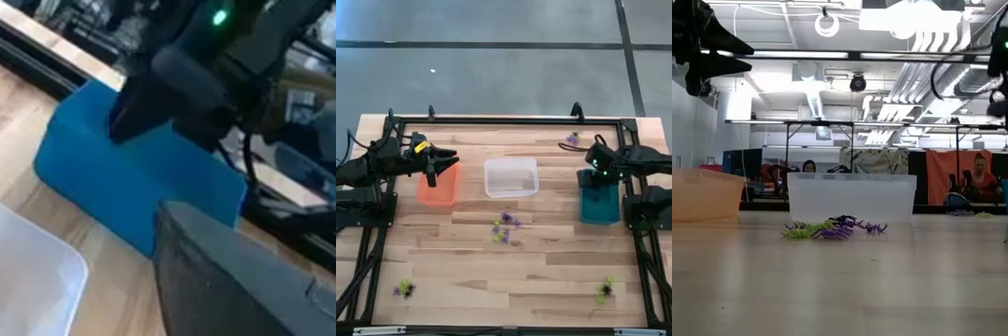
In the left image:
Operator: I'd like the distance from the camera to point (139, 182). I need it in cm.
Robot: 54.9
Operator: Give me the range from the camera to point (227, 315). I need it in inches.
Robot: 3.2
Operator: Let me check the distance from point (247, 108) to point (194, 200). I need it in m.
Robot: 0.110
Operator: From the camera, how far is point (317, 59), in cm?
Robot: 201.6
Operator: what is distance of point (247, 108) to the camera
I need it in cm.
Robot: 66.4
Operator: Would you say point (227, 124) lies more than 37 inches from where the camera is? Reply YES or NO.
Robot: NO.
